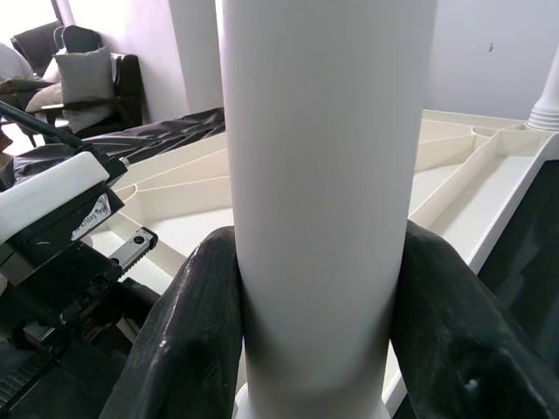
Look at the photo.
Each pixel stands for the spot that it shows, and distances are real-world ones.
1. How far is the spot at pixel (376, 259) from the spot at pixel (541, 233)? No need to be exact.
29 cm.
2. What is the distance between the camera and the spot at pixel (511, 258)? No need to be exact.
25 cm.
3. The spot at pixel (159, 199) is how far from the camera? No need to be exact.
33 cm.
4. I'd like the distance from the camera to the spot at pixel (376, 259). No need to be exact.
6 cm.
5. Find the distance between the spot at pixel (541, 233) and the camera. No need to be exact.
28 cm.
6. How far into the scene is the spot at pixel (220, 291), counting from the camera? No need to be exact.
6 cm.
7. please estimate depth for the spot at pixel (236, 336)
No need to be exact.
7 cm.
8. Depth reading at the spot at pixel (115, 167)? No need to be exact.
16 cm.
